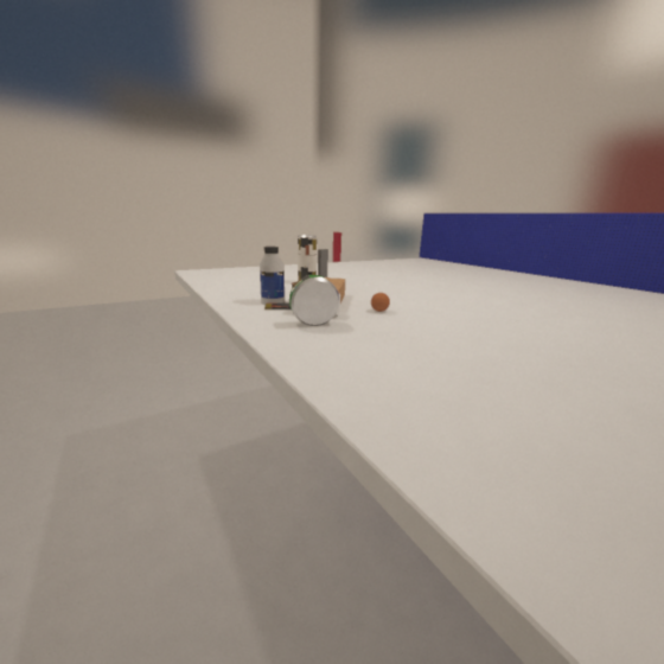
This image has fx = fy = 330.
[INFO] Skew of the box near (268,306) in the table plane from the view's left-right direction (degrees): 6
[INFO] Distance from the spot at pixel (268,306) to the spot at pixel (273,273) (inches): 2.8
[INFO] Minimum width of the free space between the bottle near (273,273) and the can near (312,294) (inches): 4.9
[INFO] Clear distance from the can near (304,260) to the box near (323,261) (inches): 0.6
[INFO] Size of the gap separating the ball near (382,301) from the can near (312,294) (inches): 3.9
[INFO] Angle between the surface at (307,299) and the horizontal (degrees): 90
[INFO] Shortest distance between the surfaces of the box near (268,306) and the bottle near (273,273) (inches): 0.3
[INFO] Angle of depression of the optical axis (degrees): 19
